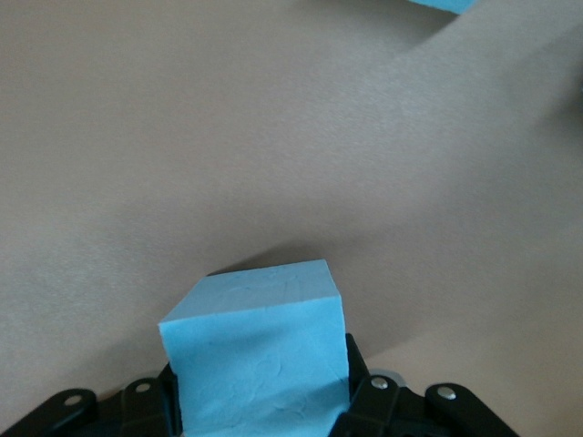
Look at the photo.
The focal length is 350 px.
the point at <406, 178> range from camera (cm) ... 17.1
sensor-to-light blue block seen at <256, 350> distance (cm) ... 11.6
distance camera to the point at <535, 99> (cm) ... 16.7
